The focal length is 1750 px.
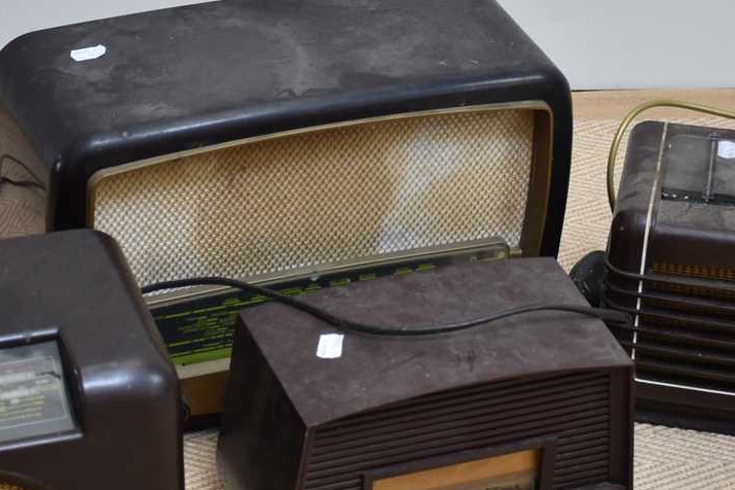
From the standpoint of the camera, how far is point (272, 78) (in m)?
1.43

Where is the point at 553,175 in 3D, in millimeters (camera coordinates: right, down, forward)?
(160, -59, 1513)

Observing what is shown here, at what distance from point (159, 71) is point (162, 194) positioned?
105 millimetres

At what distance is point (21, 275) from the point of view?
4.12 ft

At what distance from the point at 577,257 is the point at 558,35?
393mm

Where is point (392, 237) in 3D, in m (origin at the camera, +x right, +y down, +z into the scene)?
(0.02, -0.01, 1.51)

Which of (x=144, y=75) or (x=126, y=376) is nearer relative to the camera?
(x=126, y=376)

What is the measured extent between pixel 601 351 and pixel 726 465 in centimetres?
26

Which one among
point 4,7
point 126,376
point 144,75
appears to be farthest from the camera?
point 4,7

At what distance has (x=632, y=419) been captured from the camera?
1377 millimetres

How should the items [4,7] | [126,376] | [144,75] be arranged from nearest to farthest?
[126,376] → [144,75] → [4,7]

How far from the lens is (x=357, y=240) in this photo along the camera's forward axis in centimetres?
150

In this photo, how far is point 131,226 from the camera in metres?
1.41

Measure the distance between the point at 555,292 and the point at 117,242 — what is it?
1.15 feet

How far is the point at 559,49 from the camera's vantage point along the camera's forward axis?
210cm

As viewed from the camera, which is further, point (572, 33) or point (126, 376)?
point (572, 33)

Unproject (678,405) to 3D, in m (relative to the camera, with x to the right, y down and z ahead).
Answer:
(0.28, 0.14, 1.56)

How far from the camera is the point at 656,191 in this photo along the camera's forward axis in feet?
4.93

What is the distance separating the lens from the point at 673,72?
2.13 m

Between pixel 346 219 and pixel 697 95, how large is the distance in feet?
2.52

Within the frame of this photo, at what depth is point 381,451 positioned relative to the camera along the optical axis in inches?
51.2

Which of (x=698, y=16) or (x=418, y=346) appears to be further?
(x=698, y=16)

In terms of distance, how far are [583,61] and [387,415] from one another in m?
0.93
